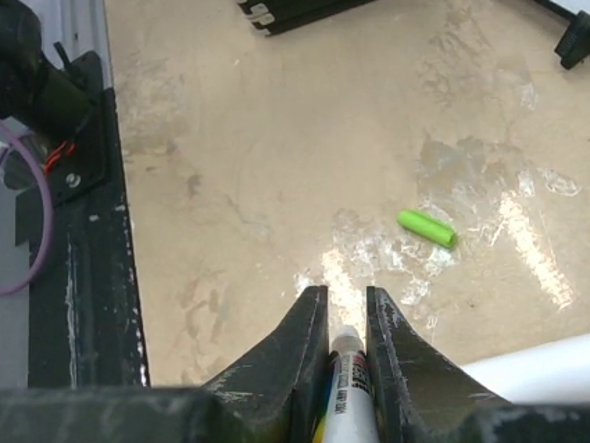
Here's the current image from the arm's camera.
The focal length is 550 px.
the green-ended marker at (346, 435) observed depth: 83 mm
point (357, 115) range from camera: 441 mm
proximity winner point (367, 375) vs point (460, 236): point (367, 375)
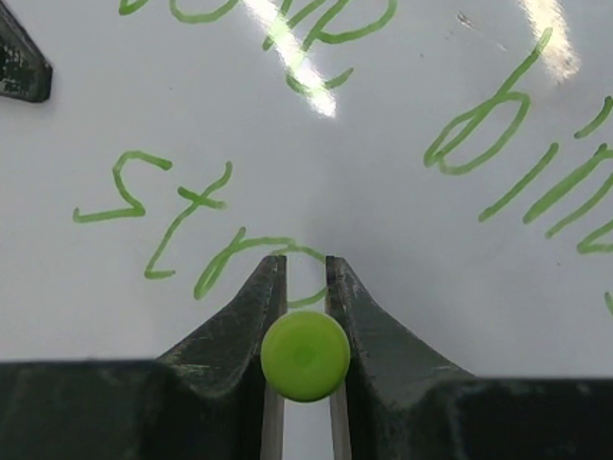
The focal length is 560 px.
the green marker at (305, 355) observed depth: 84 mm
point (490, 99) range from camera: 156 mm
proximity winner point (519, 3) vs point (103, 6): point (519, 3)
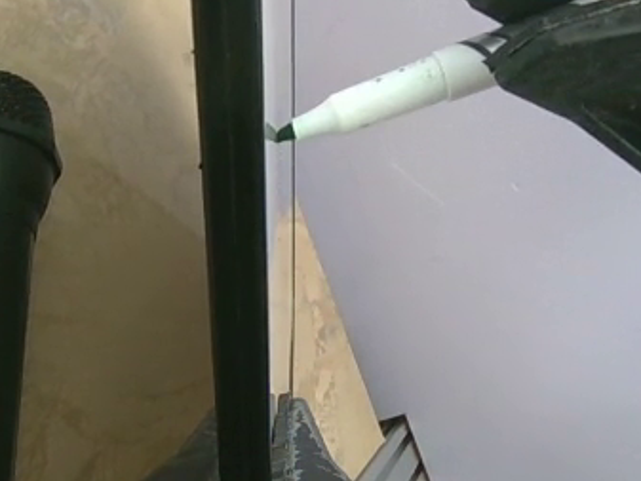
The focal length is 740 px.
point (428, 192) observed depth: 647 mm
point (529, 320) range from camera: 630 mm
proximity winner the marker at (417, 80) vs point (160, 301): the marker at (417, 80)
